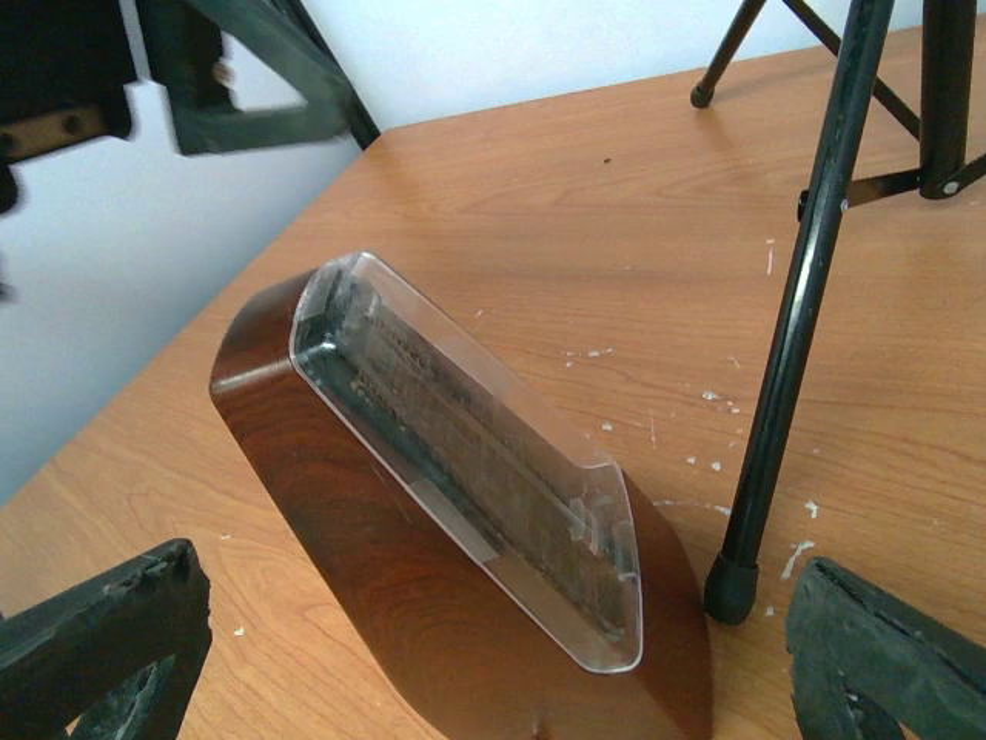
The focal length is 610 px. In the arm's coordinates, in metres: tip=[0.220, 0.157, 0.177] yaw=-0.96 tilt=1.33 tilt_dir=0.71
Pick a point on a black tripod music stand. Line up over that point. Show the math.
Black tripod music stand: at (943, 173)
Going straight down, the gripper lands: below the image
Gap right in the image ≈ 0.185 m
Gap up in the image ≈ 0.239 m
Image right, in the arm's axes = (cos(yaw), sin(yaw)) = (cos(-0.96), sin(-0.96)) = (0.574, -0.819)
Image up, in the arm's axes = (-sin(yaw), cos(yaw)) = (0.819, 0.574)
Move = gap right * image right + gap up * image up = 0.185 * (0.574, -0.819) + 0.239 * (0.819, 0.574) = (0.302, -0.014) m
Target = tip + move = (0.220, 0.157) + (0.302, -0.014) = (0.522, 0.143) m
Distance to move = sqrt(0.302^2 + (-0.014)^2) = 0.302 m
Already lined up (within 0.02 m)? 0.302 >= 0.02, so no
